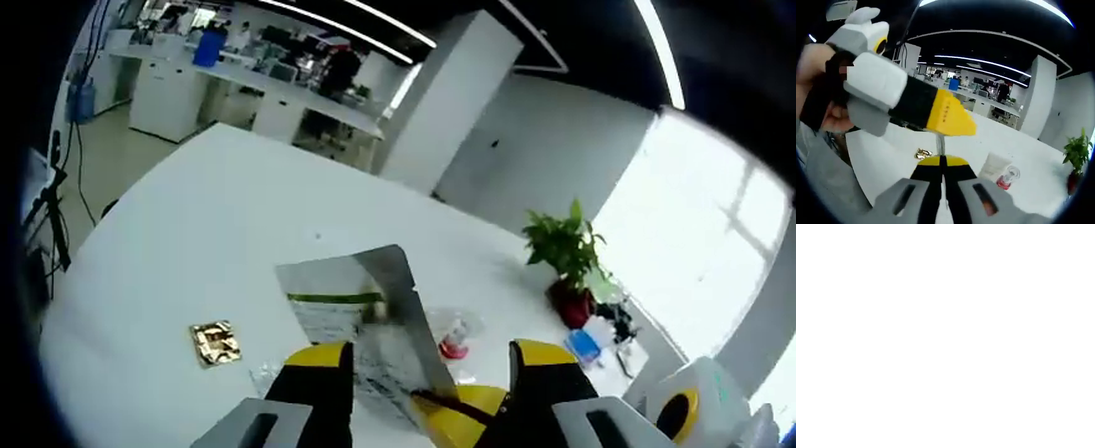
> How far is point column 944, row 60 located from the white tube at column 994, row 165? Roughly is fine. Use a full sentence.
The real-world distance between point column 944, row 60 and the white tube at column 994, row 165 is approximately 20 feet.
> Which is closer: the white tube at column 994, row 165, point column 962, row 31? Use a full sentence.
Of the white tube at column 994, row 165 and point column 962, row 31, the shallower in depth is the white tube at column 994, row 165.
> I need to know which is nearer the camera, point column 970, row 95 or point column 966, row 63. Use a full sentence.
Of point column 970, row 95 and point column 966, row 63, nearest the camera position is point column 970, row 95.
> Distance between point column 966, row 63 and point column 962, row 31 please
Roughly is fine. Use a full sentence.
The 3D distance between point column 966, row 63 and point column 962, row 31 comes to 10 feet.
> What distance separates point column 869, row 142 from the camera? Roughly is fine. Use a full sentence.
The estimated depth of point column 869, row 142 from the camera is 1 foot.
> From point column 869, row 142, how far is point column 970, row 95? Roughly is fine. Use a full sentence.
A string stretched from point column 869, row 142 to point column 970, row 95 would measure 9 feet.
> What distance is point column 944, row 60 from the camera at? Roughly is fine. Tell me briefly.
The depth of point column 944, row 60 is 17 feet.
